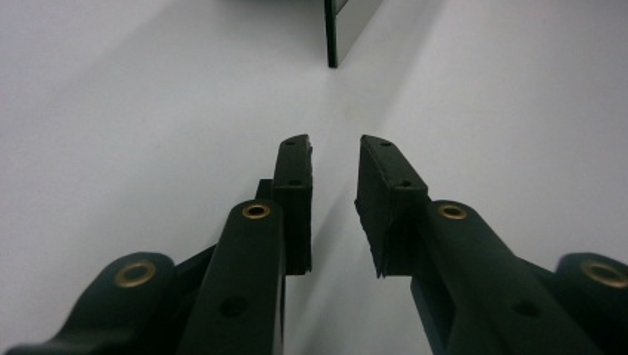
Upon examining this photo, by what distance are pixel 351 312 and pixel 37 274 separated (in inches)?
4.35

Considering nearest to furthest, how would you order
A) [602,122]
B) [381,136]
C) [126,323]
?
[126,323]
[381,136]
[602,122]

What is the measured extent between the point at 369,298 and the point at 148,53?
0.16 metres

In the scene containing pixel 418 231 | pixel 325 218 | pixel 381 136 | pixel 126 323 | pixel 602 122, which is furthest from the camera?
pixel 602 122

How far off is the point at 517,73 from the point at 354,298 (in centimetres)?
16.9

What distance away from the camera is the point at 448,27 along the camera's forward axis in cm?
20.7

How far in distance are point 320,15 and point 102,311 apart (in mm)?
196

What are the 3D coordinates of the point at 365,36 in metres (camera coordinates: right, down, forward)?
(0.032, -0.085, 0.193)

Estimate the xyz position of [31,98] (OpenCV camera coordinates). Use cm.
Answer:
(-12.8, -3.6, 14.5)

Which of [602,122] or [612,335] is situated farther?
[602,122]

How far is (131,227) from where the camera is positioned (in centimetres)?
12.2

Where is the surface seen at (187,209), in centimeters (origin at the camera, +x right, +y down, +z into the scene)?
(-5.0, 1.3, 12.8)

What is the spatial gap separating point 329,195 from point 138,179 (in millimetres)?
79

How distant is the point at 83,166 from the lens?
0.13 meters

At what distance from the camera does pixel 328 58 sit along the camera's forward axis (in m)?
0.18

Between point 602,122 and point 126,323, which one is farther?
point 602,122

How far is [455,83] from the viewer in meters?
0.18

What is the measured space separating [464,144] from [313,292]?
0.344 feet

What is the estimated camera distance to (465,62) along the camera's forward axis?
0.628ft

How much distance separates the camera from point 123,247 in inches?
4.63

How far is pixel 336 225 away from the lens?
0.429ft

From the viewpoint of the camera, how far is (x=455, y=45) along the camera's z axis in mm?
199

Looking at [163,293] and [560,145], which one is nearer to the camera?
[163,293]
